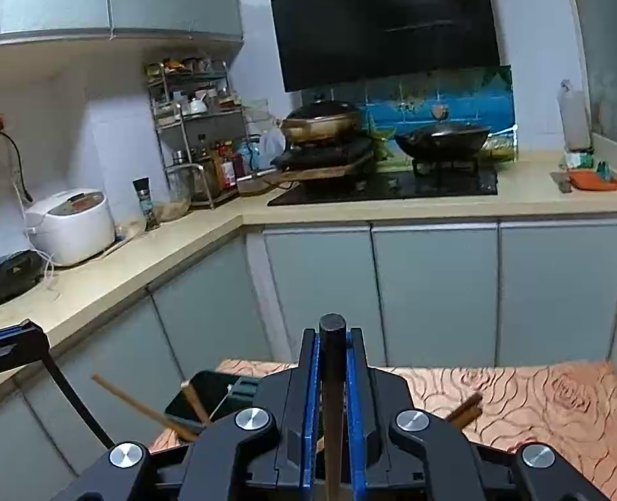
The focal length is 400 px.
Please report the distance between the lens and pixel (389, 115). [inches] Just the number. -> 60.2
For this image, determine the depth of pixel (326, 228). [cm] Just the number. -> 120.7
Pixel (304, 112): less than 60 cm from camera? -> No
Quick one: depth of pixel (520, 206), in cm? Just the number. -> 94.5
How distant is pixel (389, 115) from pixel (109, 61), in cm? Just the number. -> 110.3
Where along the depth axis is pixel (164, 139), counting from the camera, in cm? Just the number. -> 148.2
